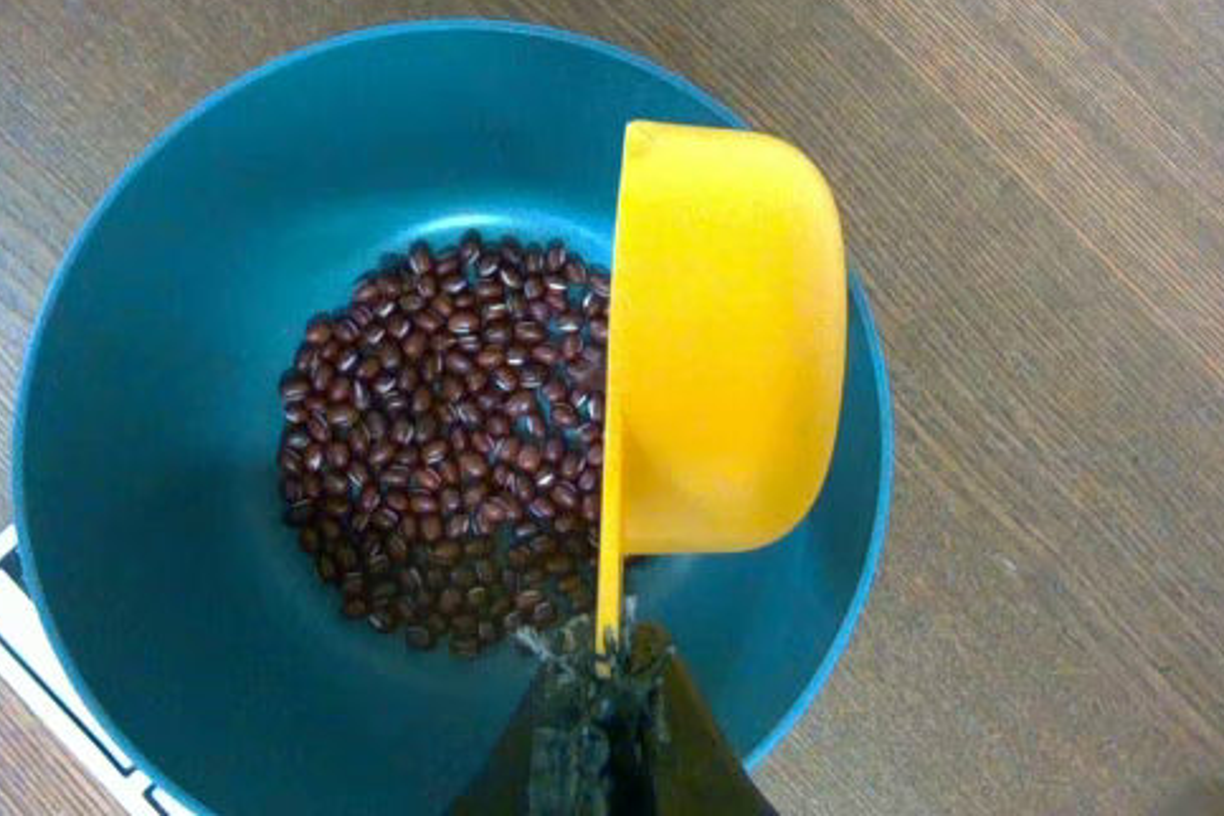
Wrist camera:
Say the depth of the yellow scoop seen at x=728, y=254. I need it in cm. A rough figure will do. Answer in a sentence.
The range from the camera to the yellow scoop seen at x=728, y=254 is 11 cm.

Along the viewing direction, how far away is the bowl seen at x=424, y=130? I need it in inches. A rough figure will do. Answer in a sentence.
In this image, the depth of the bowl seen at x=424, y=130 is roughly 8 in.

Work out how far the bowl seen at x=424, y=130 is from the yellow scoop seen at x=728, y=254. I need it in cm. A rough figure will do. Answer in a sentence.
distance from the bowl seen at x=424, y=130 to the yellow scoop seen at x=728, y=254 is roughly 12 cm

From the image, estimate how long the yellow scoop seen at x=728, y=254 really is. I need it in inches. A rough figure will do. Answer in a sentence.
End to end, the yellow scoop seen at x=728, y=254 spans about 2 in.

